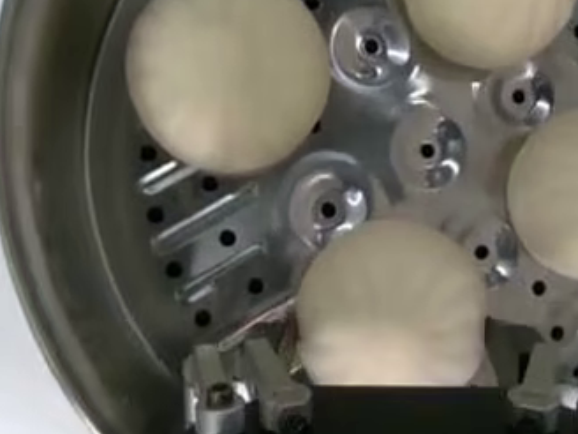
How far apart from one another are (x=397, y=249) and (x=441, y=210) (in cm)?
3.3

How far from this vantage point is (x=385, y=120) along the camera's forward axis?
0.246 m

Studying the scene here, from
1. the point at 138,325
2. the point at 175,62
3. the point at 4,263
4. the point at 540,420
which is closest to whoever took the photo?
the point at 540,420

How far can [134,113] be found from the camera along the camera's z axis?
0.240m

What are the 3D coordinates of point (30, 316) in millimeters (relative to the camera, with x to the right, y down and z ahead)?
(-70, 27, 169)

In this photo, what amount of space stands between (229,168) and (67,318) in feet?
0.251

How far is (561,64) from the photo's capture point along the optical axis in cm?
25.0

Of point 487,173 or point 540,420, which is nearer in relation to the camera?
point 540,420

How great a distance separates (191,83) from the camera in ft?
0.668

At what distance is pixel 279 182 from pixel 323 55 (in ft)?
0.183

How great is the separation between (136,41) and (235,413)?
13.7 cm

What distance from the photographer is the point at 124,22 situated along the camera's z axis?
23.2 centimetres

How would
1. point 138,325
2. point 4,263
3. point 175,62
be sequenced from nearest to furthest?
point 175,62 → point 138,325 → point 4,263

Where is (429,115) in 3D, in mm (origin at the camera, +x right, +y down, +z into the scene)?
(62, -45, 247)

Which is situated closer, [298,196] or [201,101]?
[201,101]

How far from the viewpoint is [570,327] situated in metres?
0.249

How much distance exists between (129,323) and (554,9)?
0.666 feet

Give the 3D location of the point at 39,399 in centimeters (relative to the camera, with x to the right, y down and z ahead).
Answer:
(-15.3, 11.3, 38.6)

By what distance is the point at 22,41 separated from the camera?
174 millimetres

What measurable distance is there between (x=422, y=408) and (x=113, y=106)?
162mm

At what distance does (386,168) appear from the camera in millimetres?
246

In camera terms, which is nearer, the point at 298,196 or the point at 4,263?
the point at 298,196

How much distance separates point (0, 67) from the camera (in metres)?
0.173
